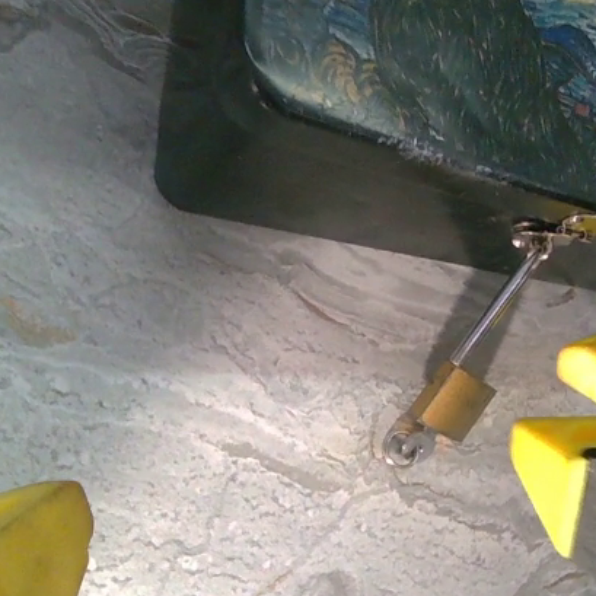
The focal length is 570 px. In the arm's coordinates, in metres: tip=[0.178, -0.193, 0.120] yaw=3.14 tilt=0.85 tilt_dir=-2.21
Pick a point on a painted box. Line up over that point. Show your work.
Painted box: at (548, 61)
Spot straight below the gripper: (186, 463)
Gap right in the image ≈ 0.075 m
Gap up in the image ≈ 0.118 m
Image right, in the arm's axes = (cos(yaw), sin(yaw)) = (cos(3.14), sin(3.14)) = (-1.000, 0.002)
Image up, in the arm's axes = (-sin(yaw), cos(yaw)) = (-0.002, -1.000)
Move = gap right * image right + gap up * image up = 0.075 * (-1.000, 0.002) + 0.118 * (-0.002, -1.000) = (-0.075, -0.118) m
New position = tip + move = (0.178, -0.193) + (-0.075, -0.118) = (0.103, -0.311) m
Distance to move = sqrt((-0.075)^2 + (-0.118)^2) = 0.140 m
Already lined up (within 0.02 m)? 0.140 >= 0.02, so no
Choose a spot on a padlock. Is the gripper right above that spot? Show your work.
Padlock: at (453, 401)
Spot straight below the gripper: (186, 463)
Gap right in the image ≈ 0.092 m
Gap up in the image ≈ 0.020 m
Image right, in the arm's axes = (cos(yaw), sin(yaw)) = (cos(3.14), sin(3.14)) = (-1.000, 0.002)
Image up, in the arm's axes = (-sin(yaw), cos(yaw)) = (-0.002, -1.000)
Move = gap right * image right + gap up * image up = 0.092 * (-1.000, 0.002) + 0.020 * (-0.002, -1.000) = (-0.092, -0.020) m
New position = tip + move = (0.178, -0.193) + (-0.092, -0.020) = (0.086, -0.213) m
Distance to move = sqrt((-0.092)^2 + (-0.020)^2) = 0.094 m
Lined up (within 0.02 m)? 0.094 >= 0.02, so no
